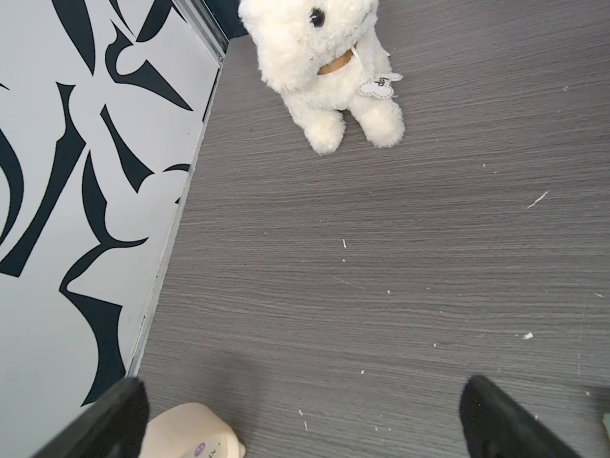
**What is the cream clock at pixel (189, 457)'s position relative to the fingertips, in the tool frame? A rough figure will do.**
Left 3 in, then down 7 in, then forward 3 in.

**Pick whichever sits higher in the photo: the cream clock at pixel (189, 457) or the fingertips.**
The fingertips.

